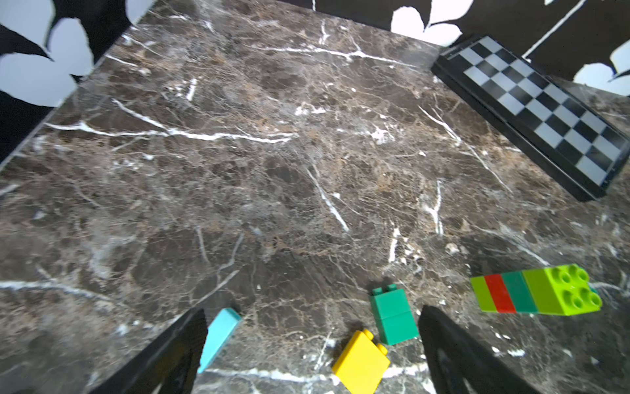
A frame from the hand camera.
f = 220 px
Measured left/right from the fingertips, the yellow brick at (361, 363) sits 1.7 inches to the right.
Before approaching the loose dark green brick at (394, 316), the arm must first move 3.1 inches to the right and 3.9 inches down.
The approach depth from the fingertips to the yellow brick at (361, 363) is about 1.6 inches.
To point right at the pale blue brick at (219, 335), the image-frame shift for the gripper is down.
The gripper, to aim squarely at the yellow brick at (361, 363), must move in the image down.
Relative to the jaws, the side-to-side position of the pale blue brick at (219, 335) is 2.7 inches to the left.
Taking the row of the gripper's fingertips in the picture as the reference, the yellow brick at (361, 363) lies below it.
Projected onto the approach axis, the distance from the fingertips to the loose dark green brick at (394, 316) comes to 2.8 inches.
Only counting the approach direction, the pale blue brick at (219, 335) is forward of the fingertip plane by 1.6 inches.
